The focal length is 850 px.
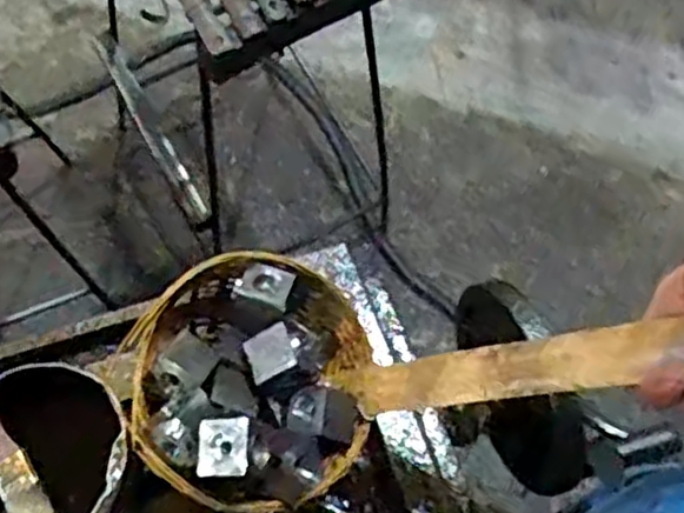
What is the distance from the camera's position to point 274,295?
1.560ft

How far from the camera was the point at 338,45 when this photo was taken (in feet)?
5.543

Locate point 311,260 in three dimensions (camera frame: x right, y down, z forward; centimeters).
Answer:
(-2.1, 0.3, 58.0)

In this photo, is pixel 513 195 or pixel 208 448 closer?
pixel 208 448

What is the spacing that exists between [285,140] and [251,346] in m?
1.217

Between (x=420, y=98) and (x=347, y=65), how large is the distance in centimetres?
15.9

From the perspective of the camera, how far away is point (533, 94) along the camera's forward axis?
175.3 centimetres

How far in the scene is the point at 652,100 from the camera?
1741 mm

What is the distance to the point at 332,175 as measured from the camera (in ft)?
5.309

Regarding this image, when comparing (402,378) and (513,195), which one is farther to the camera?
(513,195)

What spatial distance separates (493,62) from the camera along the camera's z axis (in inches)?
69.33

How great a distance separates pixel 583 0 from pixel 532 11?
0.444 feet

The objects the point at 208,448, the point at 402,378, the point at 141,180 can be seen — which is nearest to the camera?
the point at 208,448

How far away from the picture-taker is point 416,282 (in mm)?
1552

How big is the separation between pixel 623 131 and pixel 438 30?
41.5cm

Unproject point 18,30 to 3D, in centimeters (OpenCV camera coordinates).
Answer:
(-67.3, -47.2, 172.6)

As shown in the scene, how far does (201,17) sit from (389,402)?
1.861 feet

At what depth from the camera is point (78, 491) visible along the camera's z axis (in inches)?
20.54

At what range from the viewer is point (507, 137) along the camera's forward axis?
1710mm

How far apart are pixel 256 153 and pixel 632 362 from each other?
130.3 cm

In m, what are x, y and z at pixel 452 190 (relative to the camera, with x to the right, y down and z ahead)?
(0.207, -0.125, 1.630)

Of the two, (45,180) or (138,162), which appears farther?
(138,162)

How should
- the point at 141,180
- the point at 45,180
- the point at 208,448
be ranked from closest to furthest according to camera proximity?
1. the point at 208,448
2. the point at 45,180
3. the point at 141,180
